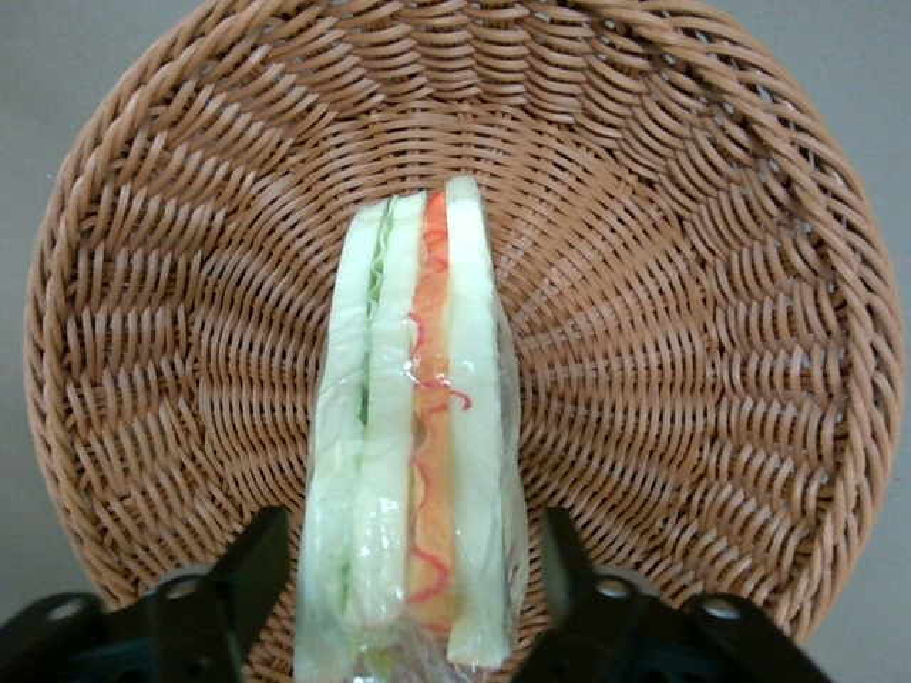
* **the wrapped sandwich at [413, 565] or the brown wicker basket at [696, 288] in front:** the wrapped sandwich
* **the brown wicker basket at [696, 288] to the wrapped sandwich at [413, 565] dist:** 6.0 in
